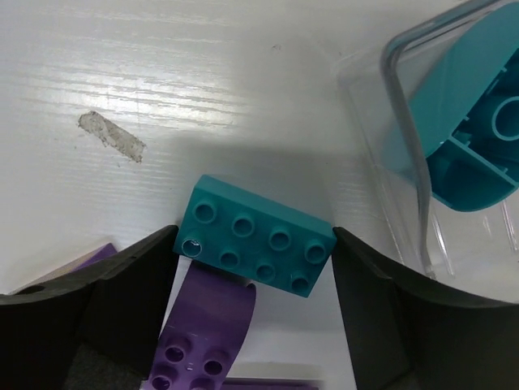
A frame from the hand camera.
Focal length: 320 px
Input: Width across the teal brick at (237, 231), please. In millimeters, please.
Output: It measures about 35 millimeters.
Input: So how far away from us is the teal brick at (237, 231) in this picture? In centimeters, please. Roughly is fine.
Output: 13 centimeters or so.
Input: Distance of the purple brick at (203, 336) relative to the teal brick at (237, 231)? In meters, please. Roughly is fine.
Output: Close to 0.04 meters.
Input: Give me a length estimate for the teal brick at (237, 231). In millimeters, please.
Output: I'd guess 61 millimeters.
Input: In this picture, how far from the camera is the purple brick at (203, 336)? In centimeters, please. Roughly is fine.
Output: Depth: 13 centimeters.
